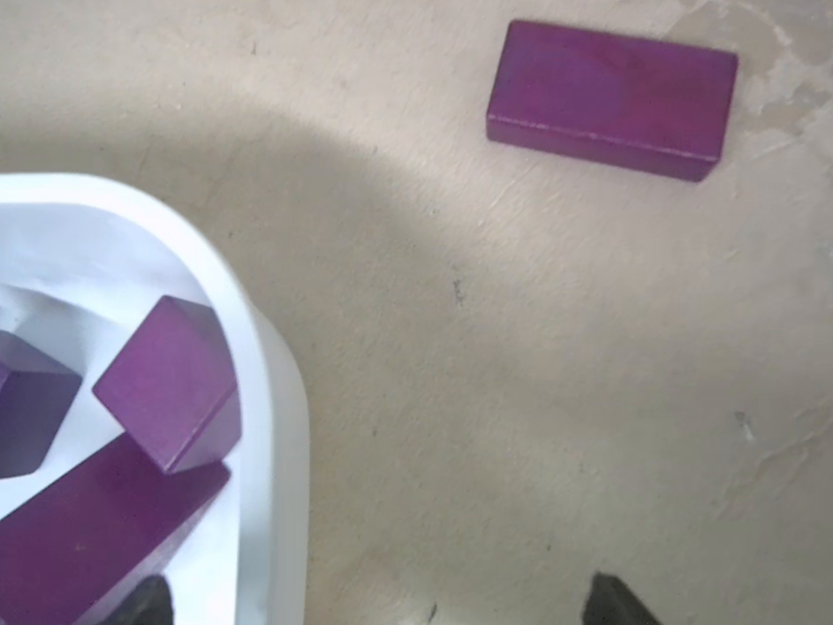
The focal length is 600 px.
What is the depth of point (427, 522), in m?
0.159
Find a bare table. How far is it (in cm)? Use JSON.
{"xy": [737, 400], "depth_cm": 15.2}
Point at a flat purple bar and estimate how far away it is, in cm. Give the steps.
Position in the image: (613, 100)
Edge pixels: (495, 76), (728, 120)
Apparent size = √((728 - 495)² + (120 - 76)²) = 237 px
Real size ≈ 6.0 cm
Distance from the camera = focal length × real size / apparent size = 600 × 6.0 / 237 = 15.2 cm
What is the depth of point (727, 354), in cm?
15.4
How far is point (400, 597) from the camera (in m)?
0.157
